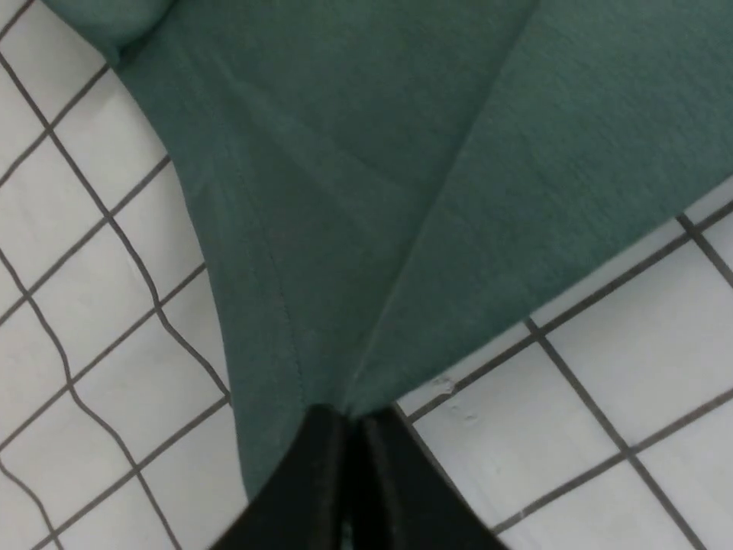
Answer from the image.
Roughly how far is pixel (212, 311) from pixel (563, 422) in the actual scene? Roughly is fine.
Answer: 5 inches.
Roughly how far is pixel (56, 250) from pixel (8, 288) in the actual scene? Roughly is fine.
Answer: 1 inch.
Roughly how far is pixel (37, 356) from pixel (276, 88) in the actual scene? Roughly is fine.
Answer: 5 inches.
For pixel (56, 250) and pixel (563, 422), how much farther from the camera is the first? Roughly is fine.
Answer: 2 inches.
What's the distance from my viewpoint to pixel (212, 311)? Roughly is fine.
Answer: 9 inches.
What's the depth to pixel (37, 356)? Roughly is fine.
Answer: 10 inches.
